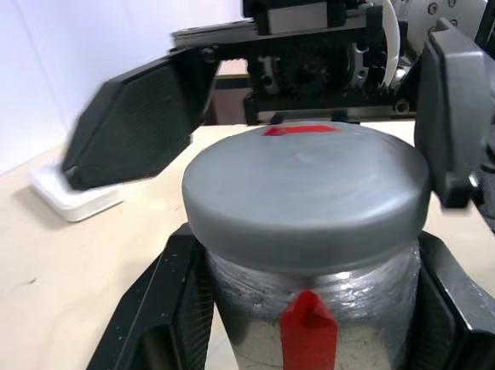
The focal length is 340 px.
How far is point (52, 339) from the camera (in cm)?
25.5
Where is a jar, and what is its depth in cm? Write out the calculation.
Position in the image: (308, 340)
Opposite edges: (209, 264), (419, 264)
Size in pixels = 419 − 209 = 210 px
Actual size ≈ 4.2 cm
Distance from the camera = focal length × actual size ÷ size in pixels = 340 × 4.2 ÷ 210 = 6.8 cm
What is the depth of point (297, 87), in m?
0.128
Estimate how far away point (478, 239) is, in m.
0.330
